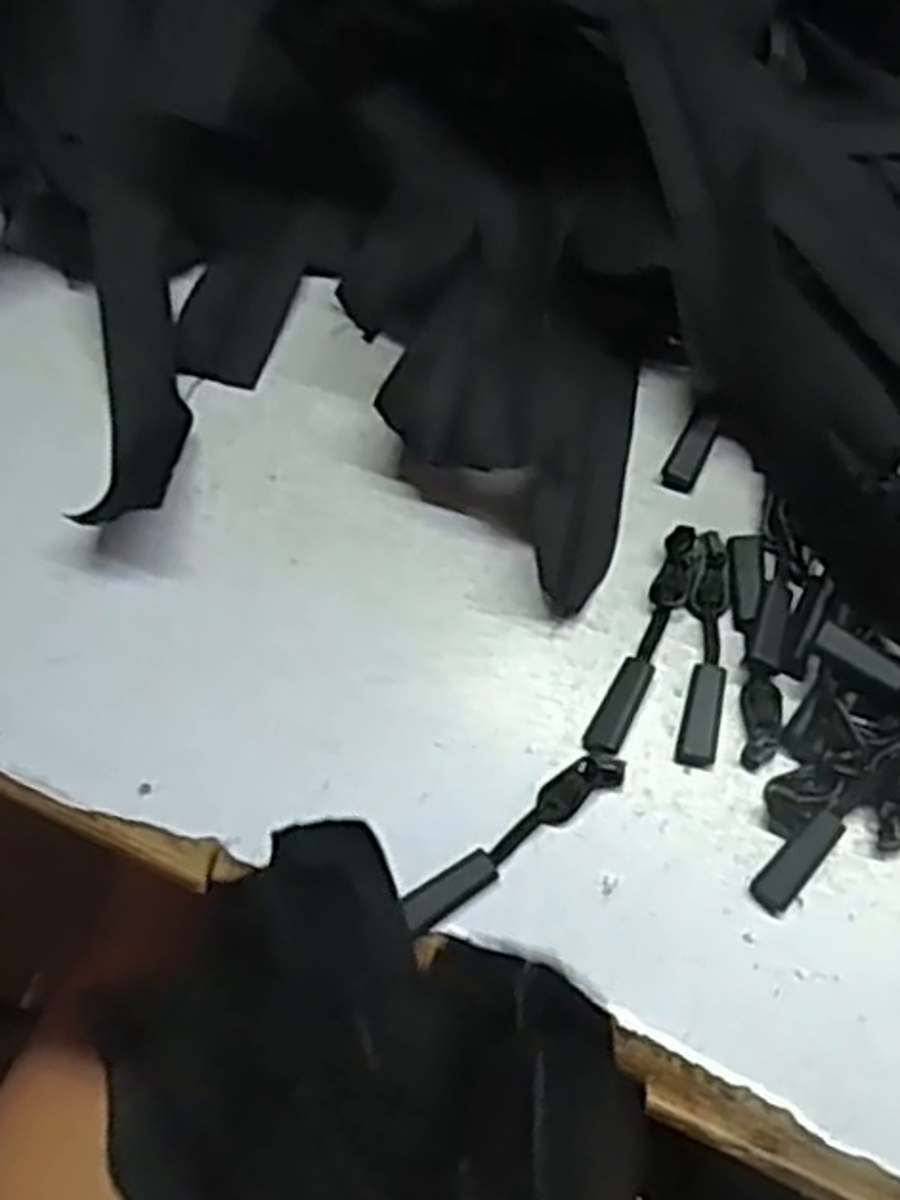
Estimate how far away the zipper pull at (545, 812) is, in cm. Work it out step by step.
Edge pixels: (405, 921), (617, 757)
Actual span ≈ 6.1 cm
Apparent span = sqrt((617 - 405)^2 + (921 - 757)^2) = 268 px
Focal length ≈ 1160 px
Distance from the camera = focal length * actual span / apparent span = 1160 * 6.1 / 268 = 26.4 cm
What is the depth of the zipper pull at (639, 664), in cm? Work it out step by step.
Edge pixels: (693, 527), (596, 757)
Actual span ≈ 6.1 cm
Apparent span = sqrt((693 - 596)^2 + (757 - 527)^2) = 250 px
Distance from the camera = focal length * actual span / apparent span = 1160 * 6.1 / 250 = 28.3 cm
